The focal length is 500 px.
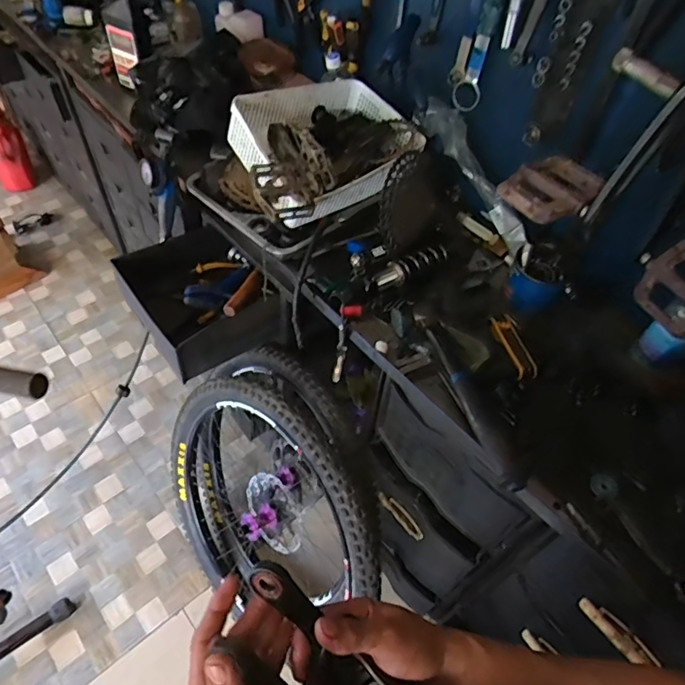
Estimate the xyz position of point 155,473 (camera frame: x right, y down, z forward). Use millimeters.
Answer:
(-578, 403, 1529)

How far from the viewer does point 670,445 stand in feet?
2.439

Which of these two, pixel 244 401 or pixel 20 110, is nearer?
pixel 244 401

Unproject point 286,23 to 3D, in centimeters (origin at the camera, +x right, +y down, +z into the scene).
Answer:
(-13.5, -77.4, 120.4)

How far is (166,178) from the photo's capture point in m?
1.087

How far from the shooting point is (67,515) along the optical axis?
1.443m

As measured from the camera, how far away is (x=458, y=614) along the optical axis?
113.5cm

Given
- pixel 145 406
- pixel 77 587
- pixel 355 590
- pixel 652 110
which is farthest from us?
pixel 145 406

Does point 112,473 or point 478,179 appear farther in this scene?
point 112,473

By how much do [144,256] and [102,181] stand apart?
83.6 centimetres

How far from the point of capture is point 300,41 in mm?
1166

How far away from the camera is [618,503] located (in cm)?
66.8

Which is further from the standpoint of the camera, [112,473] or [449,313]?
[112,473]

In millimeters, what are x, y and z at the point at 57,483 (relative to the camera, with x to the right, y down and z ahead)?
(-868, 428, 1508)

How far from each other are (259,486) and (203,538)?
290mm

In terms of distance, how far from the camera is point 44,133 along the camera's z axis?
2173 millimetres

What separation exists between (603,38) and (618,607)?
80.5 centimetres

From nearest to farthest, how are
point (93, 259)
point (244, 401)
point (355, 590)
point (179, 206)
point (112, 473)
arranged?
point (355, 590) → point (244, 401) → point (179, 206) → point (112, 473) → point (93, 259)

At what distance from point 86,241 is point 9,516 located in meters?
1.173

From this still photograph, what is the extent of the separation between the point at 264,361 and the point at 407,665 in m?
0.830

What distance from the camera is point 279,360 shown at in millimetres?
1114

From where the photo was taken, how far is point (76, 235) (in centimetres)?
216.5

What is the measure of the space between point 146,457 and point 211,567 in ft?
1.376
